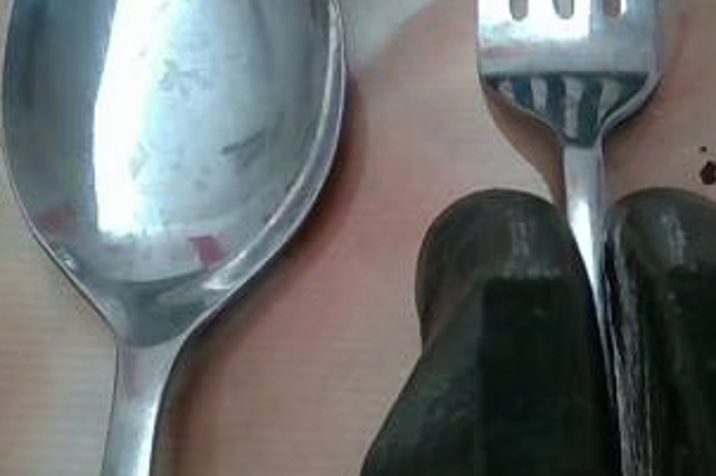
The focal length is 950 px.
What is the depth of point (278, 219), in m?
0.098
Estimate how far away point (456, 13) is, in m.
0.121
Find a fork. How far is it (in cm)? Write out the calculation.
Pixel: (577, 69)
Edge pixels: (477, 43), (655, 43)
Size in the image = 655 − 477 = 178 px
Real size ≈ 2.3 cm
Distance from the camera = focal length × real size ÷ size in the image = 950 × 2.3 ÷ 178 = 12.3 cm
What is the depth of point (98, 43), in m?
0.112
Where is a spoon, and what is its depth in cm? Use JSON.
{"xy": [171, 103], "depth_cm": 10.2}
